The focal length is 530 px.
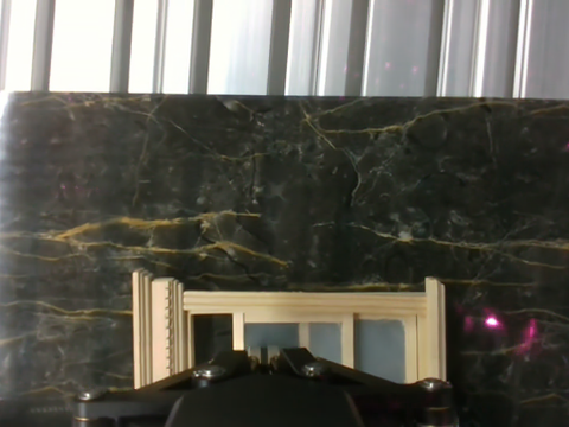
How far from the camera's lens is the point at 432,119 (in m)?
0.27

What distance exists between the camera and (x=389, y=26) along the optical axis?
0.899 feet

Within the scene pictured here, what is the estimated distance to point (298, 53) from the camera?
0.896ft

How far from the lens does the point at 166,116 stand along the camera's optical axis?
0.27 metres

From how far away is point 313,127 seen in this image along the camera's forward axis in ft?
0.90

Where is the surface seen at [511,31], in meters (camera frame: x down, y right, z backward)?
(-0.093, 0.115, -0.275)

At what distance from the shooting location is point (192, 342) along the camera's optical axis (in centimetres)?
26.8

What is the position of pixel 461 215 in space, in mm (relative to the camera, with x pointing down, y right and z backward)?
(1, 90, -275)

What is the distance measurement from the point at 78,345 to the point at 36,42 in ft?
0.51

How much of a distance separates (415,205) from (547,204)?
66mm

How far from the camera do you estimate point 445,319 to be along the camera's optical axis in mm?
277

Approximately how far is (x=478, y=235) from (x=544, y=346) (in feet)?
0.22

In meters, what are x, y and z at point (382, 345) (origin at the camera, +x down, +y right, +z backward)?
(0.067, 0.049, -0.272)

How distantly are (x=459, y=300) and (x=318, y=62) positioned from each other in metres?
0.14

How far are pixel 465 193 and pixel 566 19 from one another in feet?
0.34

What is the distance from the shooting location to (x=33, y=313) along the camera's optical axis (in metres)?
0.27

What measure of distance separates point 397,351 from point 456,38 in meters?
0.16

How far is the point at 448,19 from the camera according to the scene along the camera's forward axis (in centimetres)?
27.5
